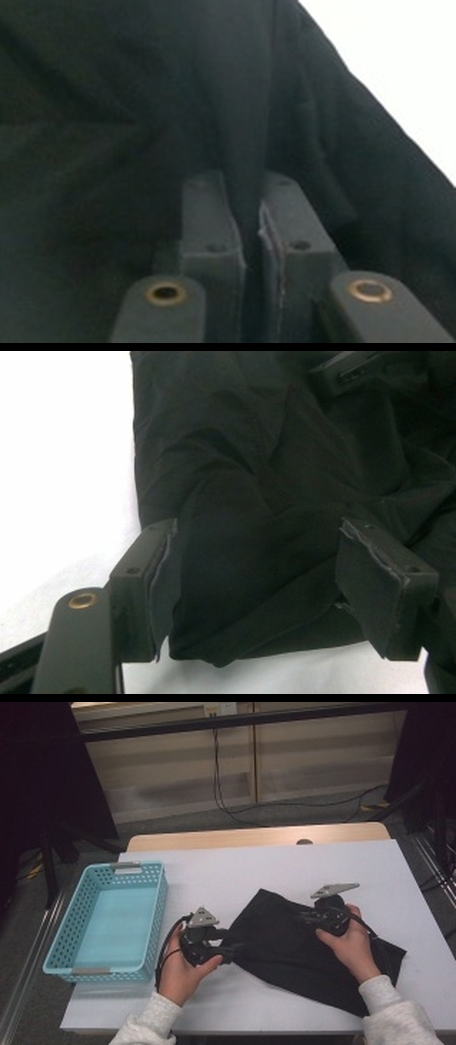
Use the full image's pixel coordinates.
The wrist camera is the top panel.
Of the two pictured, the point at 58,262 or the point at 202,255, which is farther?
the point at 58,262

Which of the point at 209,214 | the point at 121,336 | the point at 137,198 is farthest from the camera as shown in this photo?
the point at 137,198

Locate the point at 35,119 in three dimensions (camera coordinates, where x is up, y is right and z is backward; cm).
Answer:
(1.4, -5.1, -13.1)

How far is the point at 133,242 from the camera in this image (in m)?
0.111

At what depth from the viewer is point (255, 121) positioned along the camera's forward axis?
4.14 inches

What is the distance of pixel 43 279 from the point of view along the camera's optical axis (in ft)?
0.350

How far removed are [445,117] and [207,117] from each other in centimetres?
6.3

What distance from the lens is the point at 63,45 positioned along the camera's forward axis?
12.7 cm

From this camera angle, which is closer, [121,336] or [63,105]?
[121,336]

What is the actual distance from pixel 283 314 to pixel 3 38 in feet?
0.341

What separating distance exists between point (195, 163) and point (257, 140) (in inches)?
0.72

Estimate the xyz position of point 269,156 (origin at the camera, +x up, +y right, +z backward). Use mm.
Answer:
(3, 9, -115)

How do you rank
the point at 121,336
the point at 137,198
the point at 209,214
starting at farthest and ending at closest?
the point at 137,198, the point at 209,214, the point at 121,336

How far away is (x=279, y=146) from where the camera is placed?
0.116m

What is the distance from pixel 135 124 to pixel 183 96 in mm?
14

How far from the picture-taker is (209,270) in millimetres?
75

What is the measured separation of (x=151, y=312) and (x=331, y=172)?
0.190 feet

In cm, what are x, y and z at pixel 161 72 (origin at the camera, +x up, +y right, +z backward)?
(2.4, -1.6, -12.1)

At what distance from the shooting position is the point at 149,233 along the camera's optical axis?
110mm

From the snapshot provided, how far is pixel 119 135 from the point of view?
122mm

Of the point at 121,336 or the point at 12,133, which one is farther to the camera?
the point at 12,133

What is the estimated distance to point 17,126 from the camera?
0.131 meters

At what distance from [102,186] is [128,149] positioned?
0.035 feet
